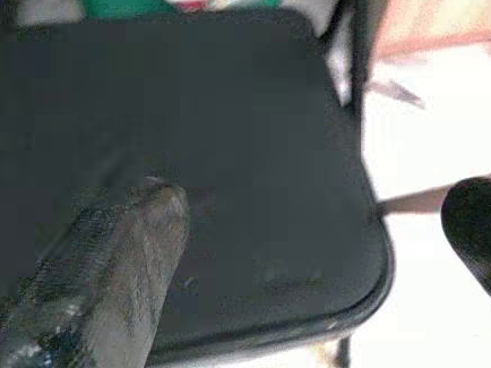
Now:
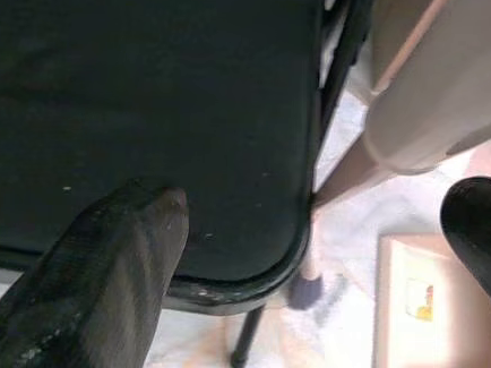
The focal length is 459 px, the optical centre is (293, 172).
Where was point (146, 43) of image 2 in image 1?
[190, 130]
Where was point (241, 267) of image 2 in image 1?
[352, 293]
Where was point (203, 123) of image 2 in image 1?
[268, 182]
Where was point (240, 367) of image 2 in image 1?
[347, 367]
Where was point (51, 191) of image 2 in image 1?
[176, 289]
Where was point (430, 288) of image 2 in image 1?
hidden
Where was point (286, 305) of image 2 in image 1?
hidden
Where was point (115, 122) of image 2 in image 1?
[199, 210]
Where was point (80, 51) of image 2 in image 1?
[142, 159]
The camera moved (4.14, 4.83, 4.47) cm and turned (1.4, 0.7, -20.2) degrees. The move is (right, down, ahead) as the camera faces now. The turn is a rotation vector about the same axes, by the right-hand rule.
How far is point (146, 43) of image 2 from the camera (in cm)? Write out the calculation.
In image 1: (190, 130)
Lens distortion: small
With the camera's turn undone = (190, 130) rotated by (-1.4, -0.7, 20.2) degrees = (203, 107)
Parallax in y = 107 − 43 = 64 px
Pixels from centre = 107 − 172 = -65 px
Depth = (focal length × move down − pixels from centre × move ahead) / parallax = (459 × 4.83 − (-65) × 4.47) / 64 = (2216.97 − (-290.55)) / 64 = 2507.52 / 64 = 39.2 cm
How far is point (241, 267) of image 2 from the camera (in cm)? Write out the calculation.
In image 1: (352, 293)
Lens distortion: small
With the camera's turn undone = (352, 293) rotated by (-1.4, -0.7, 20.2) degrees = (299, 317)
Parallax in x = 299 − 241 = 58 px
Pixels from centre = 299 − 293 = 6 px
Depth = (focal length × move right − pixels from centre × move ahead) / parallax = (459 × 4.14 − 6 × 4.47) / 58 = (1900.26 − 26.82) / 58 = 1873.44 / 58 = 32.3 cm
